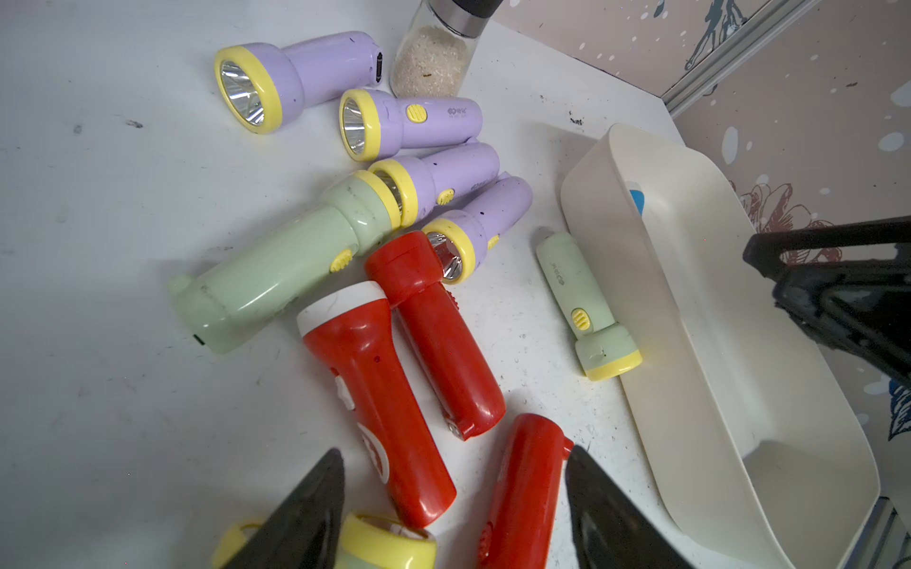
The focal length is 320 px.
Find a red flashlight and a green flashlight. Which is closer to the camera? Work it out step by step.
Red flashlight: at (346, 323), depth ≈ 15.6 cm
Green flashlight: at (608, 354), depth ≈ 25.0 cm
Comparison: 15.6 < 25.0
Closer: red flashlight
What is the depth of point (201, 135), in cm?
20.2
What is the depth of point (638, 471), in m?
0.269
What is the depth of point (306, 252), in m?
0.170
